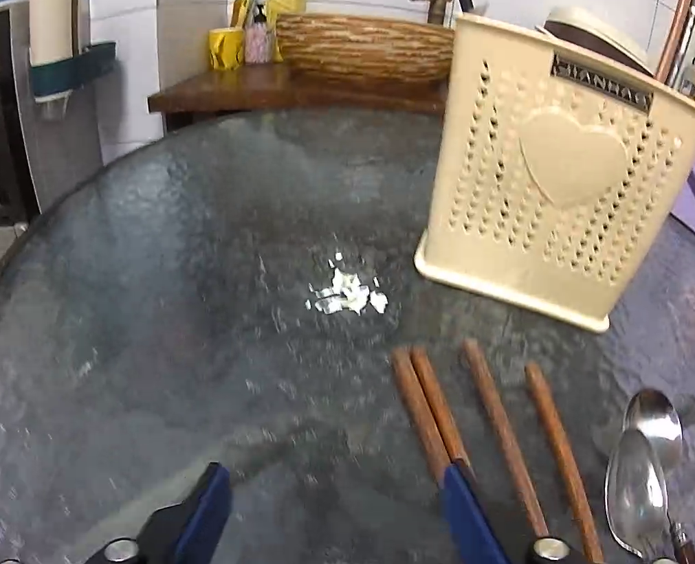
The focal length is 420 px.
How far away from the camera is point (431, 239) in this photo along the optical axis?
24.5 cm

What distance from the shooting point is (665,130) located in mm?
155

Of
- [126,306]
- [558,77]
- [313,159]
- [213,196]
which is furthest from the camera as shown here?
[313,159]

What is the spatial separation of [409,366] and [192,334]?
0.358ft

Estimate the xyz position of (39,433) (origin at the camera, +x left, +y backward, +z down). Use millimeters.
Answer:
(140, -144, 62)

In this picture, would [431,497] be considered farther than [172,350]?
No

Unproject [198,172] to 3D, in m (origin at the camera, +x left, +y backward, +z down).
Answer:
(0.136, -0.367, -0.106)

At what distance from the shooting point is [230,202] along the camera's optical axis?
12.56 inches

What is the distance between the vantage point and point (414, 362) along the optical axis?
195mm

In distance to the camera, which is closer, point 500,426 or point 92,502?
point 92,502

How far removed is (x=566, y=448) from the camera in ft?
0.515

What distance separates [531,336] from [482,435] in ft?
0.266

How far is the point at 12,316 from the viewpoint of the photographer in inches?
7.92

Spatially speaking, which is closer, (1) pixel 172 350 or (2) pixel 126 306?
(1) pixel 172 350

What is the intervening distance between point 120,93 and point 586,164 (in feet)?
2.867

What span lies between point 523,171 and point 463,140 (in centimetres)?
3.4

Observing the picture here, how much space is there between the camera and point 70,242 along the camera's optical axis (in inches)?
10.56

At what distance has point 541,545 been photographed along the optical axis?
66mm

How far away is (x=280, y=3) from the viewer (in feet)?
2.917

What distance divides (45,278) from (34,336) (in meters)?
0.058

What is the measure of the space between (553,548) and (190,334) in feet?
0.611

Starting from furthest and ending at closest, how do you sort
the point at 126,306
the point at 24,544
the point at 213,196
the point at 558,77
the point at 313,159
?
the point at 313,159 → the point at 213,196 → the point at 126,306 → the point at 558,77 → the point at 24,544

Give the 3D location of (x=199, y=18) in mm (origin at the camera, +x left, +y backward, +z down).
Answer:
(333, -807, -638)
